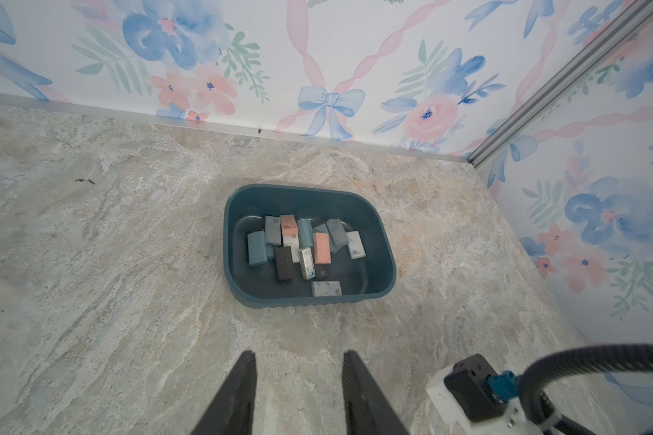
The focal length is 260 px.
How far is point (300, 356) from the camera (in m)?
0.338
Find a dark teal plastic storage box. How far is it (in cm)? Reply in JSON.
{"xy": [365, 276], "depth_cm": 42.4}
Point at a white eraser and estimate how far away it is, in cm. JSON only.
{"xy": [356, 243], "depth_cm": 44.2}
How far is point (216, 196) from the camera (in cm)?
42.1
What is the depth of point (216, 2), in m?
0.378
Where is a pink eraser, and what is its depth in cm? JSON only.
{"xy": [322, 257], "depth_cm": 38.9}
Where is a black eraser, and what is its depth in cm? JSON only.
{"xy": [284, 259], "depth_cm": 37.7}
